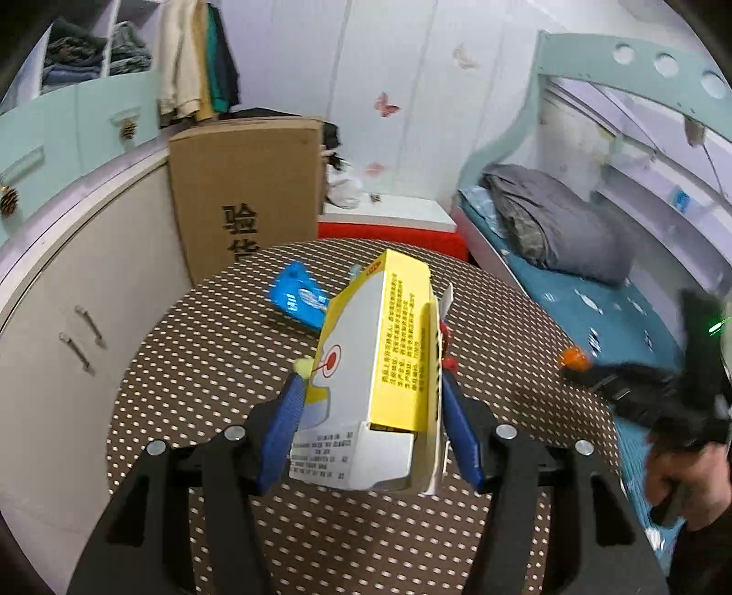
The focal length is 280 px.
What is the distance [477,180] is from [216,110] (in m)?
1.36

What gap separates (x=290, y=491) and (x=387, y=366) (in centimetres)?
15.4

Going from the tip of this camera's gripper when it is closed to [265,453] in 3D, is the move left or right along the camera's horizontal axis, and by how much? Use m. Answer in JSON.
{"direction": "left", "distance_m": 0.028}

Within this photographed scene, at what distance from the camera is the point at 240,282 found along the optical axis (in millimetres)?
328

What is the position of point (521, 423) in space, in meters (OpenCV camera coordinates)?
(0.154, 0.118, 0.235)

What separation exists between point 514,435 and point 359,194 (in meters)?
1.32

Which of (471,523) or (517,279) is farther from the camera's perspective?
(517,279)

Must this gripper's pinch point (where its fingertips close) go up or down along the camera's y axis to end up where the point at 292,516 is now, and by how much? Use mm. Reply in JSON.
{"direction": "down", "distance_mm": 117}

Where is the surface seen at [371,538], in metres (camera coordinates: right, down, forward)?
(0.003, 0.167, 0.151)

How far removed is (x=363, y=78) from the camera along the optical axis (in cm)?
101.8

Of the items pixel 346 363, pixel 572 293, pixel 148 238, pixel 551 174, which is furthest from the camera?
pixel 551 174

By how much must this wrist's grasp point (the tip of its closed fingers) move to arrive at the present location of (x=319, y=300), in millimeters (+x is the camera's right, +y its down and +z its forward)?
(-49, -41, 155)

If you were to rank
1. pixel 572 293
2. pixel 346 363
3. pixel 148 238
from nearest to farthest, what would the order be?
pixel 346 363 < pixel 148 238 < pixel 572 293

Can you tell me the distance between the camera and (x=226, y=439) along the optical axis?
0.218ft

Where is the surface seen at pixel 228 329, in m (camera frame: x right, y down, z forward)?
(-0.149, 0.025, 0.272)

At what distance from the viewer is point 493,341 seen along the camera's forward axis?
0.32 meters

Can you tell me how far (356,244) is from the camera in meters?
0.42

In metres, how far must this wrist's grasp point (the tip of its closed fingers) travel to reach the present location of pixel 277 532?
0.14

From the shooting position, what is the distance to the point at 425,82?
104.7cm

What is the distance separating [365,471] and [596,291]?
1.49 meters

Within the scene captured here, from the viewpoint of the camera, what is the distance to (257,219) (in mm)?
754

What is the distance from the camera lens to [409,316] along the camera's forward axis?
0.11 meters

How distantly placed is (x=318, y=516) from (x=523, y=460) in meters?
0.17

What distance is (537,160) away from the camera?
1.34 metres

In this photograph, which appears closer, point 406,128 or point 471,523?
point 471,523

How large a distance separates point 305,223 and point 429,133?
3.096 feet

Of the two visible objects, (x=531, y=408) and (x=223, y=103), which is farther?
(x=223, y=103)
